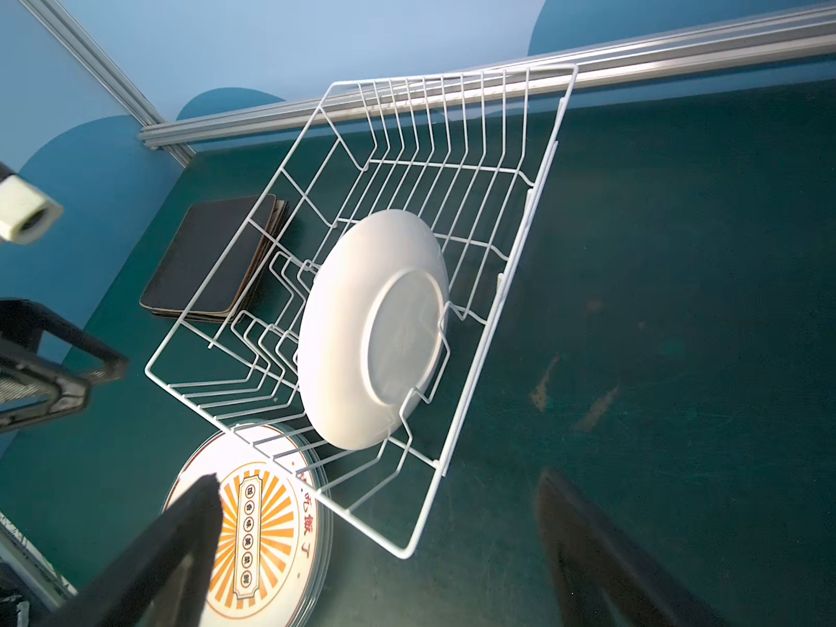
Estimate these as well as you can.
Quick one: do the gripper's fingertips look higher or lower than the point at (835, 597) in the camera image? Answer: Higher
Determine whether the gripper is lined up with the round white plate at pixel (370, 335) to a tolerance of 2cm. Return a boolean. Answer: False
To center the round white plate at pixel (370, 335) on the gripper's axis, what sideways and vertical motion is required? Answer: 0.2cm right, 5.7cm down
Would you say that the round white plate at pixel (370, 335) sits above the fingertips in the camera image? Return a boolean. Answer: True
